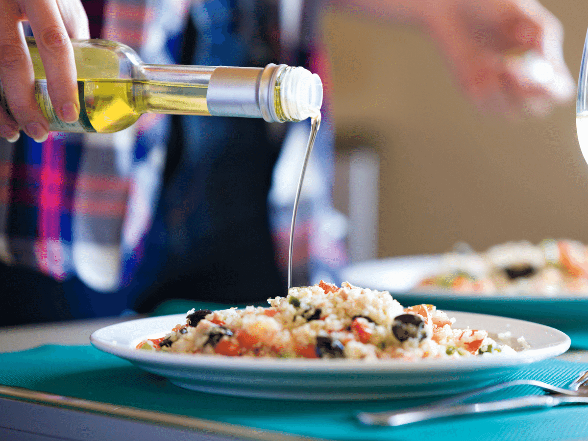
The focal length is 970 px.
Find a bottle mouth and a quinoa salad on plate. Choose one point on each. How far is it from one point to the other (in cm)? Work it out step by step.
Bottle mouth: pixel (300, 93), depth ≈ 58.4 cm
Quinoa salad on plate: pixel (327, 328), depth ≈ 52.9 cm
Gap in the image plane ≈ 13.6 cm
Depth gap = 58.4 − 52.9 = 5.5 cm
Straight-line distance = √(gap in the image plane² + depth gap²) = √(13.6² + 5.5²) = 14.7 cm
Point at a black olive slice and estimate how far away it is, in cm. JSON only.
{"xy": [408, 327], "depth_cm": 52.3}
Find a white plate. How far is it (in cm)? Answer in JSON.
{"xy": [330, 371], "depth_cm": 46.4}
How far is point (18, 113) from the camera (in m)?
0.647
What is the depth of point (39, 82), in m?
0.656
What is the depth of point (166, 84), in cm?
63.4
